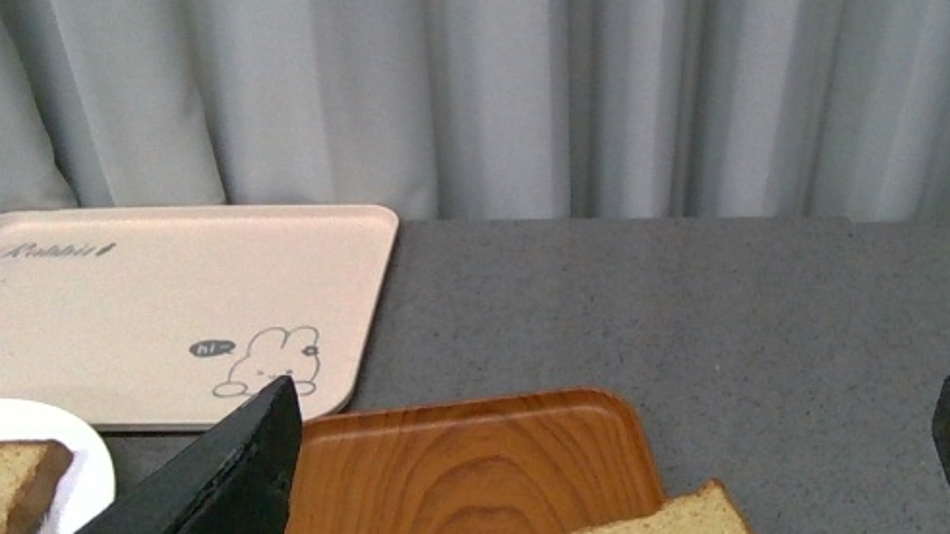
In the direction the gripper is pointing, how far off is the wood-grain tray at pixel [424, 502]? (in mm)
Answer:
222
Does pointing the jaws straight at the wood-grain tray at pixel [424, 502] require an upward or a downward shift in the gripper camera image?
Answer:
down
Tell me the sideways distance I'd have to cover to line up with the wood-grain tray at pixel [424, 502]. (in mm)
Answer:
left: 73
